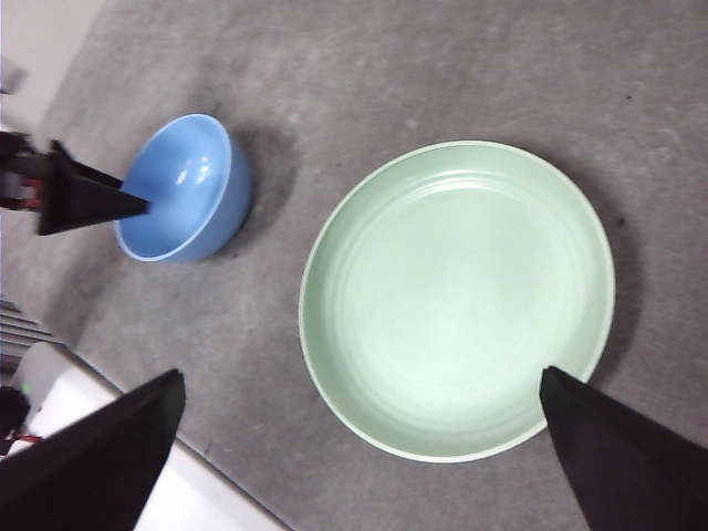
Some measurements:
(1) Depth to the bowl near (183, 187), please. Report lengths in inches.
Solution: Depth: 19.1 inches.
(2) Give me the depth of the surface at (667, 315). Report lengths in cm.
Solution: 26.5 centimetres or so.
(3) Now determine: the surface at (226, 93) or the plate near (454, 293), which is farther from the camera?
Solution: That's the surface at (226, 93).
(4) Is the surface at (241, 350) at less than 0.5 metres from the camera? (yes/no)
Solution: Yes
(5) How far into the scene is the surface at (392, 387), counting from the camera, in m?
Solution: 0.318 metres or so.
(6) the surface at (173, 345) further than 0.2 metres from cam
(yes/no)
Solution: Yes
